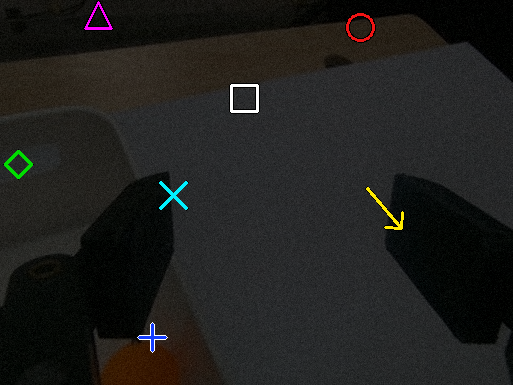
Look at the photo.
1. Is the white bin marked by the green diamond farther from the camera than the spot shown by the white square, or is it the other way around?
spot shown by the white square
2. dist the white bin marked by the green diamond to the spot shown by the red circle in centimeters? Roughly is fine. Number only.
49
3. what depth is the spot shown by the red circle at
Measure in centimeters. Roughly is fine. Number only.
53
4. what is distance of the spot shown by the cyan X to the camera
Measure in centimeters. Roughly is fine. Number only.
28
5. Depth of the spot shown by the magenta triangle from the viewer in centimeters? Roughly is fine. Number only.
140
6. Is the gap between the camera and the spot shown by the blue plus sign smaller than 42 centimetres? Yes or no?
yes
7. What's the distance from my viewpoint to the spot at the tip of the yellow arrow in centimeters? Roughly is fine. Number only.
10
